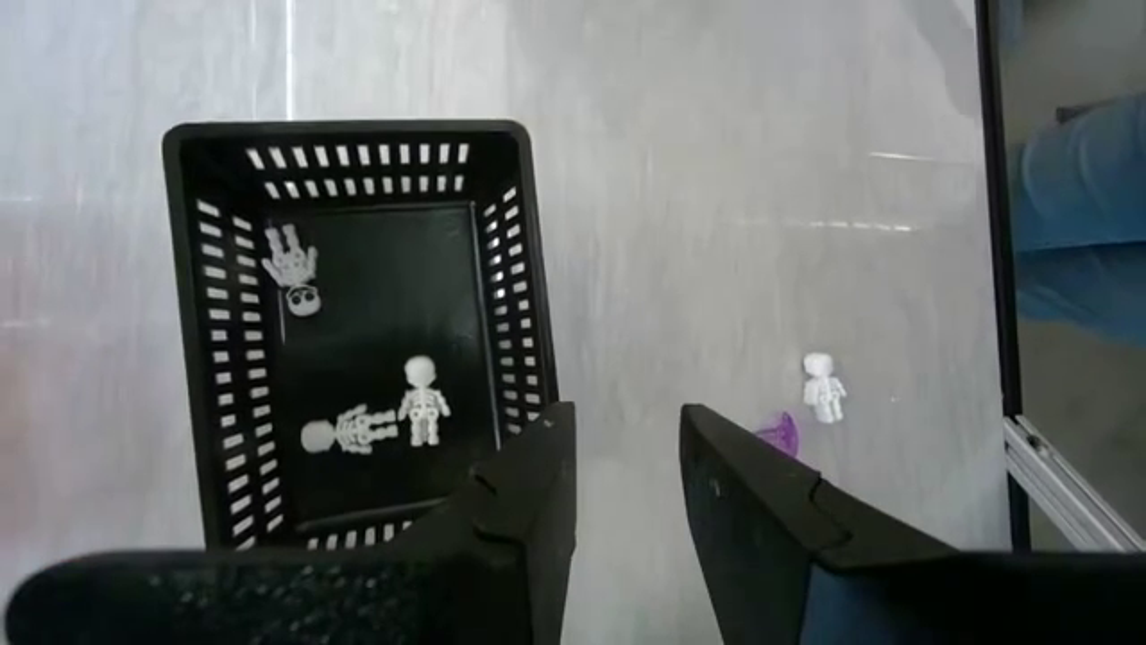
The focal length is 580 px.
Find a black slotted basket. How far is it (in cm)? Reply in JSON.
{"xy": [403, 194], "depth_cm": 22.9}
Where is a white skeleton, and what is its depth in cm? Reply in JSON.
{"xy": [423, 402], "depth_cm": 22.8}
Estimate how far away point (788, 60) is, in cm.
29.7
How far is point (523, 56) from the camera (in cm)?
25.8
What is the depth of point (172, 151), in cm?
17.0
